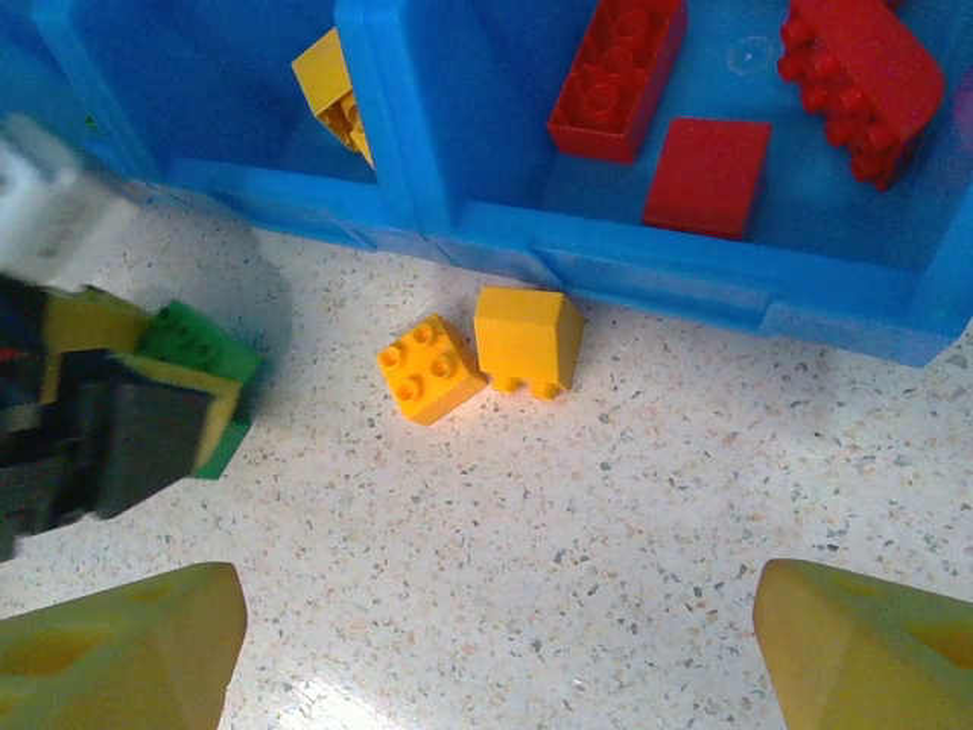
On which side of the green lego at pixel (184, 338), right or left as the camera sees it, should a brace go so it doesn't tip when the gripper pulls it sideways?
Right.
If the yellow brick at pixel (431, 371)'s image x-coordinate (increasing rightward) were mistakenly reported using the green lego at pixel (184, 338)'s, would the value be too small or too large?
Too small.
